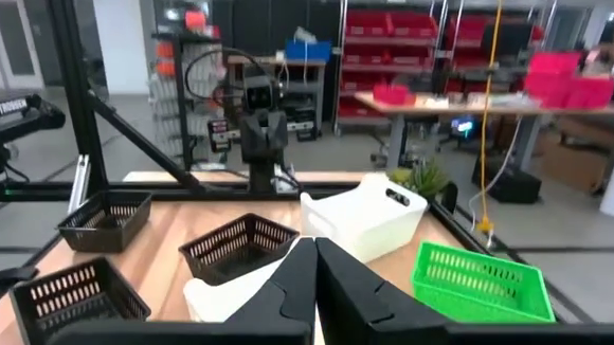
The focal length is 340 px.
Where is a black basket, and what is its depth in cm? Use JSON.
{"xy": [247, 243], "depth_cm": 58.7}
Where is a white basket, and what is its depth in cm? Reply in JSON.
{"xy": [349, 216], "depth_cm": 63.7}
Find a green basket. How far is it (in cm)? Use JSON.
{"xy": [482, 289], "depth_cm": 48.3}
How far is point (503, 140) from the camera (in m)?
3.27
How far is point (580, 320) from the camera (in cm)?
152.5
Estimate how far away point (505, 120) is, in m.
3.25
